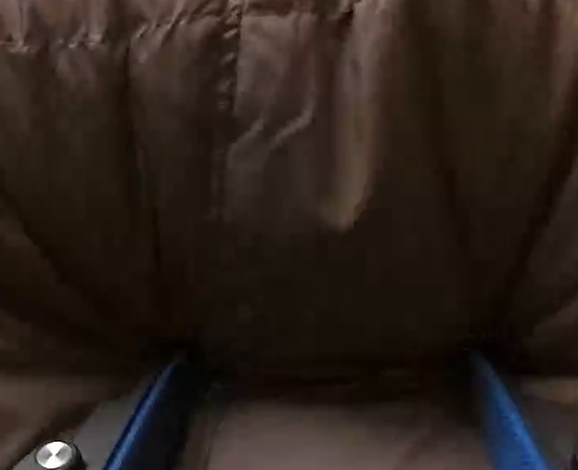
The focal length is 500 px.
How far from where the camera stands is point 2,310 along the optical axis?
0.094m

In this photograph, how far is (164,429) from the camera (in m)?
0.095

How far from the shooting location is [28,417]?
0.090 metres

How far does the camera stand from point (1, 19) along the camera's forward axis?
0.240ft

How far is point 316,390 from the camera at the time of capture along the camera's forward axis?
11.1 cm

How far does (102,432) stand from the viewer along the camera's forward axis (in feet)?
0.268
